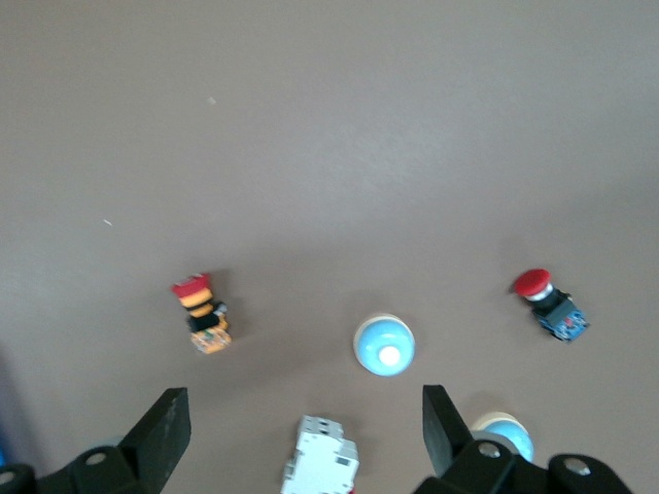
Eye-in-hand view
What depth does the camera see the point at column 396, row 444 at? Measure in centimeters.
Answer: 45.3
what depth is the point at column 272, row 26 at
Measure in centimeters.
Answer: 40.0
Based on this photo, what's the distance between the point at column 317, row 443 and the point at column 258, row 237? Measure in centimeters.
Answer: 22.3
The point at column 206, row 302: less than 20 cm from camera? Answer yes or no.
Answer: no
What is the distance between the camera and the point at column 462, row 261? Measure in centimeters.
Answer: 43.3
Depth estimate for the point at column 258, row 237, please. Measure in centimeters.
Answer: 42.3
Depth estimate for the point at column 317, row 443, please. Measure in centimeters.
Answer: 41.2
